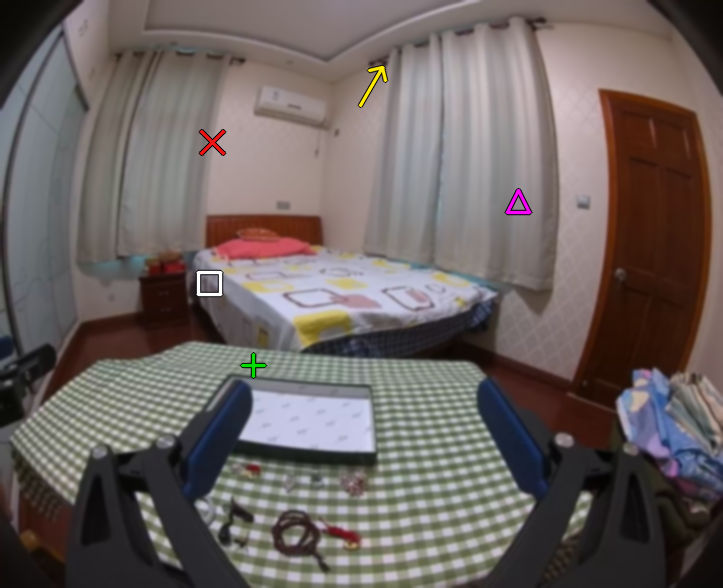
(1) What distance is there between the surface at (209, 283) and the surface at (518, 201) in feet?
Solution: 7.1
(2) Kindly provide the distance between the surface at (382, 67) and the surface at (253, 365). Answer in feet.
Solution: 10.4
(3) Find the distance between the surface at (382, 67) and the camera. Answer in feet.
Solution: 7.3
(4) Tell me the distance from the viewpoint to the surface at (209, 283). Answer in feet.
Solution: 5.7
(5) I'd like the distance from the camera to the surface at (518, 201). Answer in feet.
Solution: 4.9
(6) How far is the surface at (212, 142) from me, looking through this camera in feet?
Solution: 6.6
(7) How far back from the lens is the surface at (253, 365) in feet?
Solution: 2.4
